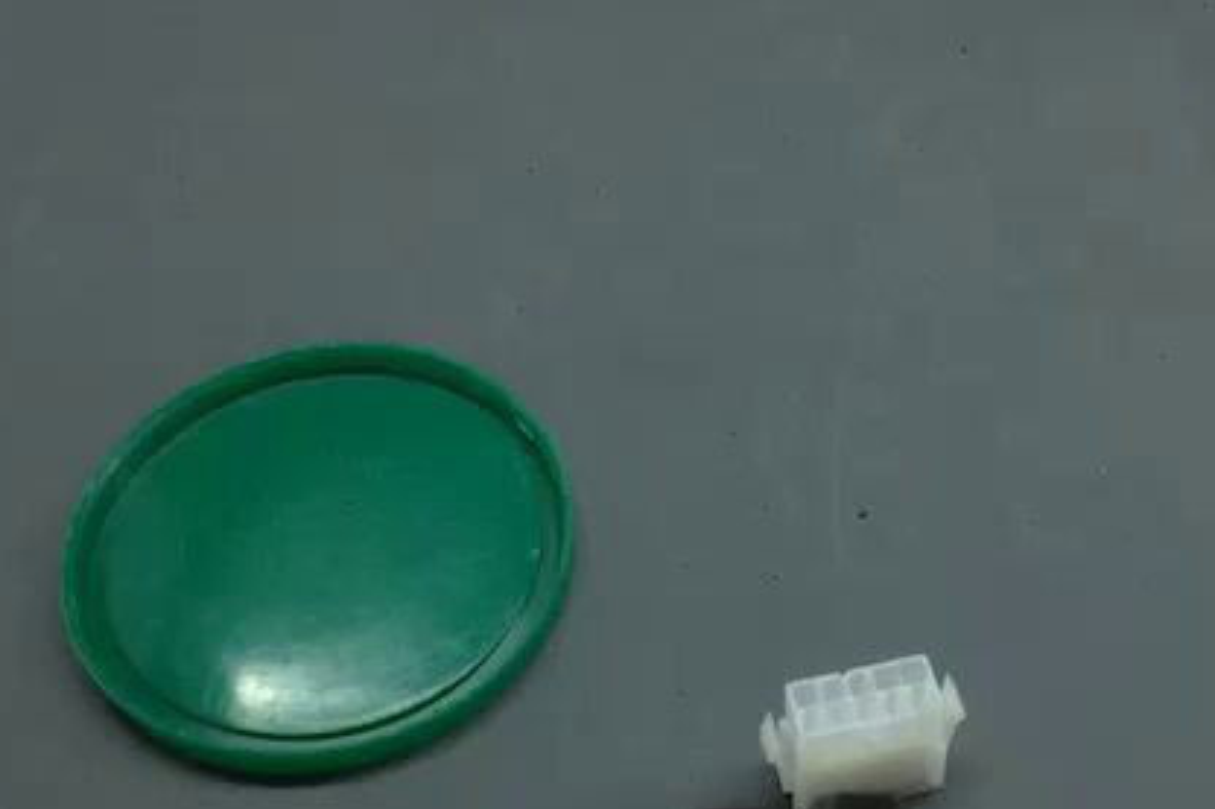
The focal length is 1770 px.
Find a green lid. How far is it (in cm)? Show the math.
Location: (319, 556)
Endpoints: (65, 559), (570, 559)
Apparent size = 570 − 65 = 505 px
True size ≈ 8.5 cm
Depth = focal length × true size / apparent size = 1770 × 8.5 / 505 = 29.8 cm
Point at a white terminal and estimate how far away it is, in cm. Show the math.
Location: (871, 725)
Endpoints: (763, 755), (961, 714)
Apparent size = √((961 − 763)² + (755 − 714)²) = 202 px
True size ≈ 3.2 cm
Depth = focal length × true size / apparent size = 1770 × 3.2 / 202 = 28.0 cm
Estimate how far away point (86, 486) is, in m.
0.320
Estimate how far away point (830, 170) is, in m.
0.365
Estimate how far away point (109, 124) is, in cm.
38.0
